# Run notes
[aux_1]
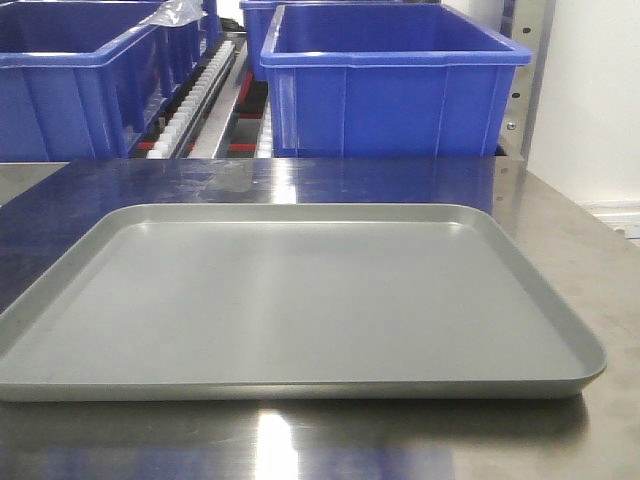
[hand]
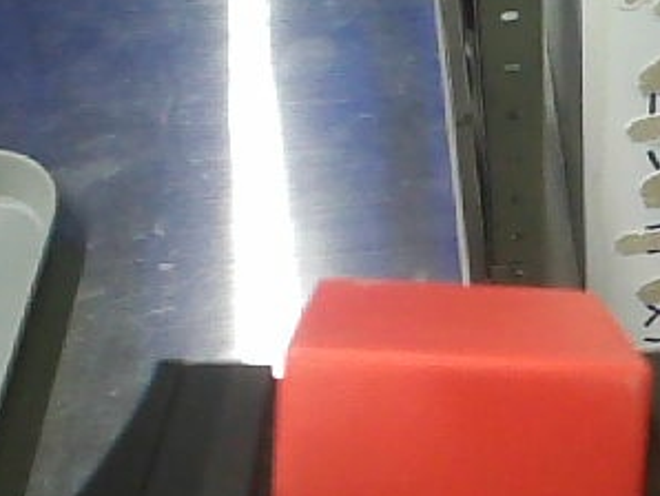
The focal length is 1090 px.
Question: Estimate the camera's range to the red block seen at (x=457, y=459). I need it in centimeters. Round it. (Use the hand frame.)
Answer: The estimated depth of the red block seen at (x=457, y=459) from the camera is 9 centimeters.

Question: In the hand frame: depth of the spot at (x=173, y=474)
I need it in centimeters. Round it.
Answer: The spot at (x=173, y=474) appears at a camera distance of 9 centimeters.

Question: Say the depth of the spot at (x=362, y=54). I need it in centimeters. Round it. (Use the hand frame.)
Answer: Relative to the camera, the spot at (x=362, y=54) sits at a depth of 41 centimeters.

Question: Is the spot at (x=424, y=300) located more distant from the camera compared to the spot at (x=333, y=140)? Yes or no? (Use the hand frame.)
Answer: No

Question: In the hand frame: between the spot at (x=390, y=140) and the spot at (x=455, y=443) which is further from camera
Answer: Between the spot at (x=390, y=140) and the spot at (x=455, y=443), the more distant from the lens is the spot at (x=390, y=140).

